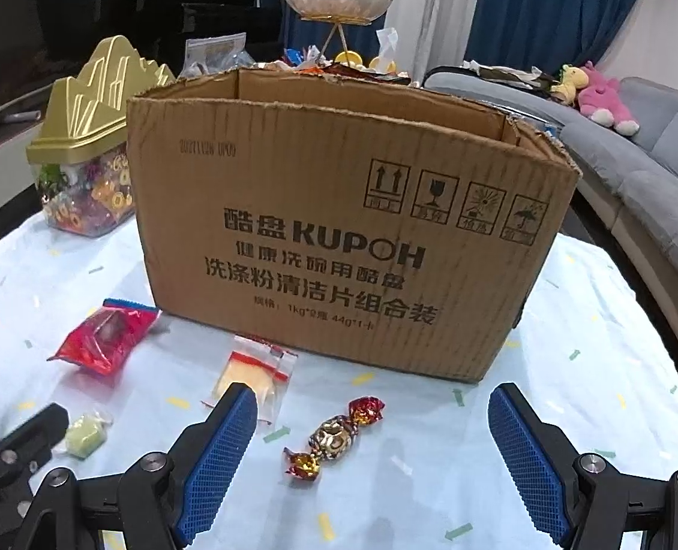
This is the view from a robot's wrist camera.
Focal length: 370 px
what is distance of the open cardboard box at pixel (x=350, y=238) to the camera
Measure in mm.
177
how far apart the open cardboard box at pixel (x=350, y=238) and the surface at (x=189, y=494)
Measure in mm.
135
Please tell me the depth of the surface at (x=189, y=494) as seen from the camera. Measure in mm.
64
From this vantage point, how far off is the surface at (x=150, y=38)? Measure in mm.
1318
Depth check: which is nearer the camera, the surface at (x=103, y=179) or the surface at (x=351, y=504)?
surface at (x=351, y=504)
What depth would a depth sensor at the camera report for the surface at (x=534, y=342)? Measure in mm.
260
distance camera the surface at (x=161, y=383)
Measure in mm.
205
